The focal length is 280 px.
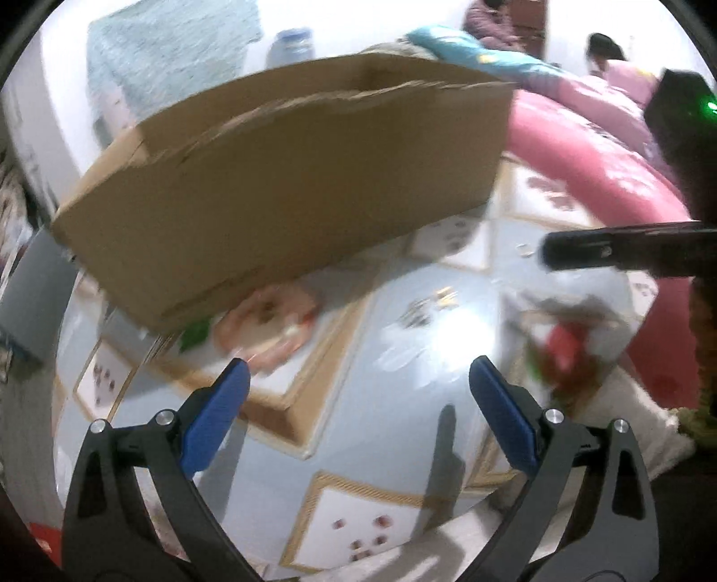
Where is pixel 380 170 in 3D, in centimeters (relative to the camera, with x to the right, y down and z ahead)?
(1.1, -6.5, 14.6)

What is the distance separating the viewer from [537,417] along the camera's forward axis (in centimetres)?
6.5

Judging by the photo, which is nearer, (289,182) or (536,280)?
(289,182)

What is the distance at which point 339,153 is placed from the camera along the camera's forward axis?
4.96 inches

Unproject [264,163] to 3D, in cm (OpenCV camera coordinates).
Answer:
(-4.4, -5.5, 11.1)

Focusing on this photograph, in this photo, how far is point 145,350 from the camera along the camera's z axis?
0.148m

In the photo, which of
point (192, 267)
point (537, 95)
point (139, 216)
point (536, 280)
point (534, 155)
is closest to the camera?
point (139, 216)

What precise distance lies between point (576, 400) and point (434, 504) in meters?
0.104

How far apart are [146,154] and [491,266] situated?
36.1cm

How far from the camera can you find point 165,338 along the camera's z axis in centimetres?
15.5

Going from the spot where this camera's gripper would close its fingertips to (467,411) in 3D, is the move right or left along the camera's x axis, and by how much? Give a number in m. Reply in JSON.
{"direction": "right", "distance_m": 0.054}

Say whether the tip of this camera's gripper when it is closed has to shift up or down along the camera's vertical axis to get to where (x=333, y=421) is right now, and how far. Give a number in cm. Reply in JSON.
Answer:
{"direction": "down", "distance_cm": 3.3}

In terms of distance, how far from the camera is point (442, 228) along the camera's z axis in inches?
8.03

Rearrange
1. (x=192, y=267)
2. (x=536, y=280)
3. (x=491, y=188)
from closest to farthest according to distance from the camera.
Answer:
(x=192, y=267)
(x=536, y=280)
(x=491, y=188)

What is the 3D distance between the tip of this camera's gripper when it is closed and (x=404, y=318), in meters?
0.041

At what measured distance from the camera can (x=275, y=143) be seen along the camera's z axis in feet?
0.348

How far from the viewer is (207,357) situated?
0.146 meters

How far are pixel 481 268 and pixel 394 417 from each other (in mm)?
116

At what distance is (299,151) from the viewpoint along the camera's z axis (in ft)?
0.378

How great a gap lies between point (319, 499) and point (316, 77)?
38.6 cm

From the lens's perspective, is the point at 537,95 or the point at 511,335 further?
the point at 537,95

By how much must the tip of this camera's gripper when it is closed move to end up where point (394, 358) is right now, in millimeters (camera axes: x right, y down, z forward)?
(19, 5, 12)

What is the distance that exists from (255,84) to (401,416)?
1.120 feet

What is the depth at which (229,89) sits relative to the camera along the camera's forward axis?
0.731ft

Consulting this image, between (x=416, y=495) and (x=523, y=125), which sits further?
(x=523, y=125)

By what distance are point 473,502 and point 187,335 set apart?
19.7 centimetres

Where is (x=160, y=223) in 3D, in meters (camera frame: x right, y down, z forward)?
(-0.095, -0.029, 0.103)
